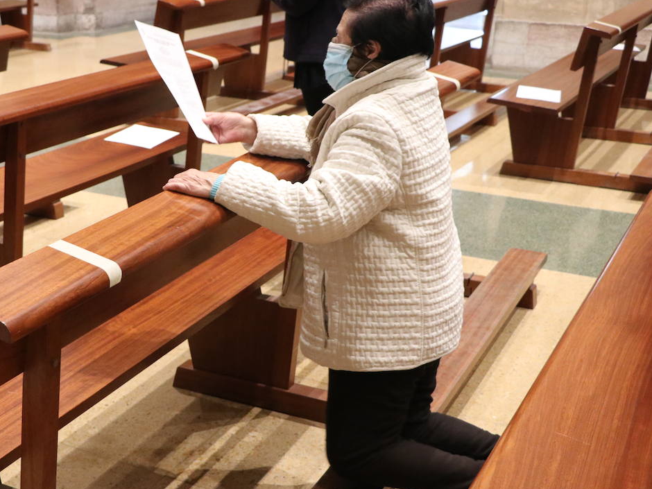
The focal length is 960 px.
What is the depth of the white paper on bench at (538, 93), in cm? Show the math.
Endpoints: (516, 91), (561, 97)
Actual size ~ 24.9 cm
Size in the image = sqrt((561 - 516)**2 + (97 - 91)**2) = 45 px
Depth = focal length * actual size / size in the image = 960 * 24.9 / 45 = 531.2 cm
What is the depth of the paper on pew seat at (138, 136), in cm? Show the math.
Endpoints: (105, 140), (179, 132)
Actual size ~ 30.3 cm
Size in the image = sqrt((179 - 105)**2 + (140 - 132)**2) = 74 px
Depth = focal length * actual size / size in the image = 960 * 30.3 / 74 = 393.1 cm
